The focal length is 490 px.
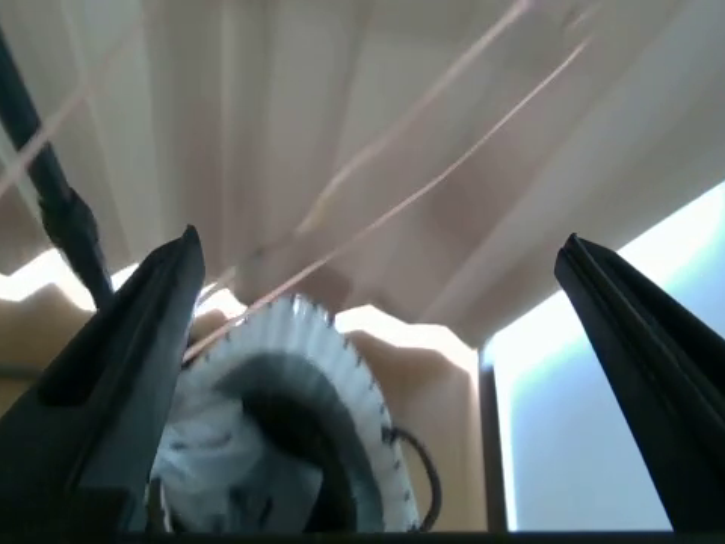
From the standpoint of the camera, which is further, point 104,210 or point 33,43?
point 104,210

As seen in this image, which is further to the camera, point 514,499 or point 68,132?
point 514,499

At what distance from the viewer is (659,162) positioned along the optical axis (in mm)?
673

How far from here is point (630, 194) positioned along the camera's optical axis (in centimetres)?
73.5

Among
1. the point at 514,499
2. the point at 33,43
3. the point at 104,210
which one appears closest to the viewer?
the point at 33,43

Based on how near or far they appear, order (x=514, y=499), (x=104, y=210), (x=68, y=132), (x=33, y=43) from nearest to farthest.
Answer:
1. (x=33, y=43)
2. (x=68, y=132)
3. (x=104, y=210)
4. (x=514, y=499)

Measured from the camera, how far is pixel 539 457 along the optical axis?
1.013 m

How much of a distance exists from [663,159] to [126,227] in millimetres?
867

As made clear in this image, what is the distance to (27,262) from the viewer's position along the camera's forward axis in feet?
3.167

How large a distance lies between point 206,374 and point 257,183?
0.316 metres

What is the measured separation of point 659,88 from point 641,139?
0.268 ft

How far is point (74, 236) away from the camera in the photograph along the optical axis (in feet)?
1.075

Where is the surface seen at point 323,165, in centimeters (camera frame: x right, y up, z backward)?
(-6.1, 16.7, -77.3)

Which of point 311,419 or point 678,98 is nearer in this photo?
point 678,98

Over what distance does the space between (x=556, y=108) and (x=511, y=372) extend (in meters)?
0.685

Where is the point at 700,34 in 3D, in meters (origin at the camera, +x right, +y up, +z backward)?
(0.357, 0.252, -0.527)

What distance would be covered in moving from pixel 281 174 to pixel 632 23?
50.3 centimetres

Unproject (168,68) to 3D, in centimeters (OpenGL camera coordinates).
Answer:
(-23.0, 24.1, -57.4)

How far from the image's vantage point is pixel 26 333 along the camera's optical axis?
941mm

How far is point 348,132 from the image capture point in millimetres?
709

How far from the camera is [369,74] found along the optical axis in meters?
0.618

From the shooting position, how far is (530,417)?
105.6cm

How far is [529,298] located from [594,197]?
330 millimetres
